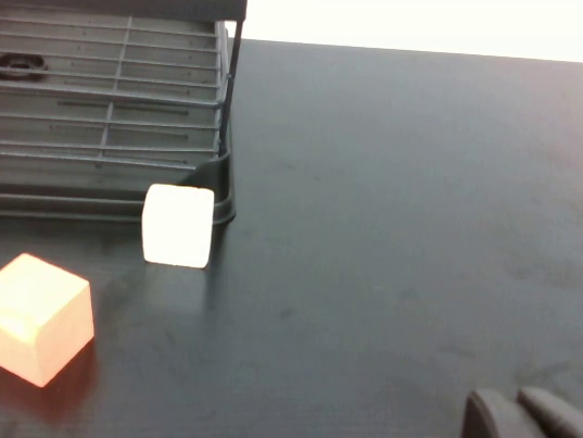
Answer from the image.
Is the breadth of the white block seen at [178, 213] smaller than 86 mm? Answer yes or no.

Yes.

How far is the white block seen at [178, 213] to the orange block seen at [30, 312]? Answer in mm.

About 95 mm.

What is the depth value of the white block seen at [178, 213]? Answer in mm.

The camera is 338 mm from the white block seen at [178, 213].

